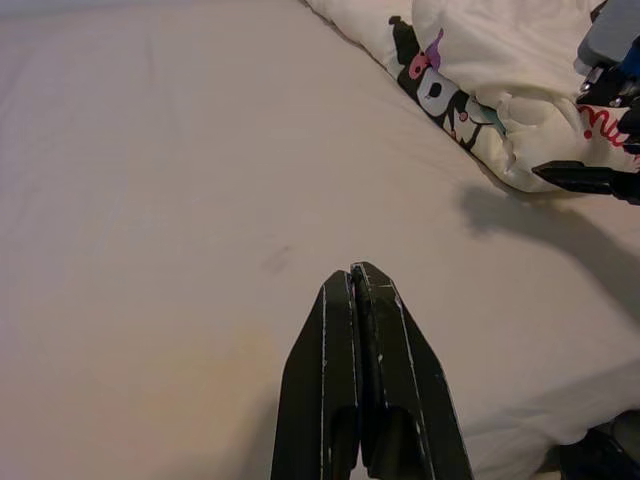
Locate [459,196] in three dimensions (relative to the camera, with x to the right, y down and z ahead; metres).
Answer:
(0.119, -0.039, 0.365)

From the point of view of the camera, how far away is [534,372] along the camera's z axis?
0.265m

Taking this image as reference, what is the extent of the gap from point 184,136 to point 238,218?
13.7 centimetres

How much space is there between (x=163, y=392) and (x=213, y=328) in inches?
1.80

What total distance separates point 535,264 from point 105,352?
1.012 ft

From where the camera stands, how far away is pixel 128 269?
0.926ft

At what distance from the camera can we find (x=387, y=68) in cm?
53.9

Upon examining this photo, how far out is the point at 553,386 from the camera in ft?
0.864

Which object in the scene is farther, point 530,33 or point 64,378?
point 530,33

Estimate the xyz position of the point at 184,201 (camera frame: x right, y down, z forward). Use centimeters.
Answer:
(-11.6, -3.2, 33.5)

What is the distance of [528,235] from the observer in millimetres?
339

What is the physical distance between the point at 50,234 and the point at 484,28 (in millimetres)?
435

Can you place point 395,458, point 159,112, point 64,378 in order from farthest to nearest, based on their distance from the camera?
point 159,112 > point 64,378 > point 395,458

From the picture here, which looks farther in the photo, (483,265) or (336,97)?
(336,97)

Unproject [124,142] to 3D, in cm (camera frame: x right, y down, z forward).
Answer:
(-19.5, -9.5, 39.4)

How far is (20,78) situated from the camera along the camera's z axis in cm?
49.3

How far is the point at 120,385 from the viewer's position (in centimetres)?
22.9

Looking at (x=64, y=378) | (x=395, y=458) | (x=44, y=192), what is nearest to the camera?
(x=395, y=458)

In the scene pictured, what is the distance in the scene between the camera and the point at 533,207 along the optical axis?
365 millimetres

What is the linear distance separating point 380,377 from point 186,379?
0.641 feet

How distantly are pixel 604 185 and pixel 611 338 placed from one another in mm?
108

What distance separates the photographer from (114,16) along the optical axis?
74.1cm

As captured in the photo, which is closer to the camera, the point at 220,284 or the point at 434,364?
the point at 434,364
